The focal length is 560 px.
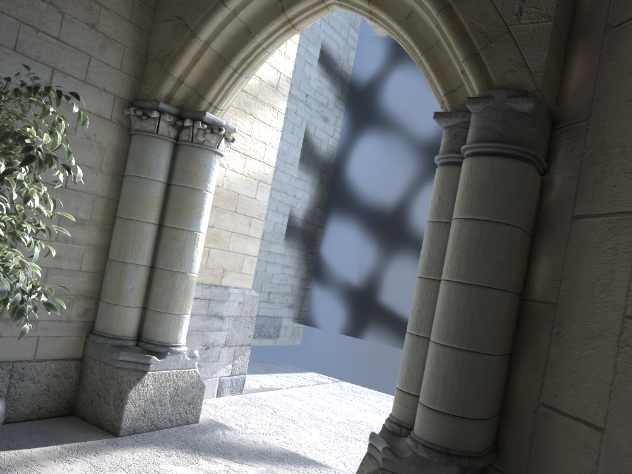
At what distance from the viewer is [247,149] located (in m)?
3.94

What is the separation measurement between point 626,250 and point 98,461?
225cm

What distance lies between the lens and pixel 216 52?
9.96 ft

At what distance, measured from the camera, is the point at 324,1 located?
2.80 metres

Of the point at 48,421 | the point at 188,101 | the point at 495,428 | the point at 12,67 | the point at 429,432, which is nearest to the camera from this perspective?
the point at 429,432

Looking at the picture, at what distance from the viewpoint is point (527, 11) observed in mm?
2054

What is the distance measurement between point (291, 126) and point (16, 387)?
5471 millimetres

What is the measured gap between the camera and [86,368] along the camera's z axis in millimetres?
2970

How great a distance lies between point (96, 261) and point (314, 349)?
665 centimetres

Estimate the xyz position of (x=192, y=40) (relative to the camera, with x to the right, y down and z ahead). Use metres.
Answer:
(-0.64, -1.02, 2.96)

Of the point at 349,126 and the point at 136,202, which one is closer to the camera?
the point at 136,202

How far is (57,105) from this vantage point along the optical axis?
2.27 meters

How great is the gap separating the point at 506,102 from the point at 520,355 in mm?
940

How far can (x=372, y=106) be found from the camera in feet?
14.8

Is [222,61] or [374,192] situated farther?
[374,192]

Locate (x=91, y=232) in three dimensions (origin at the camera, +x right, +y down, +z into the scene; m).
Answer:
(-1.19, -0.02, 2.98)

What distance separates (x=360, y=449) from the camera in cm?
333

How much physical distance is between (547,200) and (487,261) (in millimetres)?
416

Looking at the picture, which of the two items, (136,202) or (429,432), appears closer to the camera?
(429,432)

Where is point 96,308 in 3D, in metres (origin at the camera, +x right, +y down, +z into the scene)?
(-1.20, 0.39, 3.05)

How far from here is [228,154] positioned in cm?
379

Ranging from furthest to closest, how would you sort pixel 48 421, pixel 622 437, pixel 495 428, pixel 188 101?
pixel 188 101 → pixel 48 421 → pixel 495 428 → pixel 622 437

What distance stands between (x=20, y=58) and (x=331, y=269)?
2626 mm
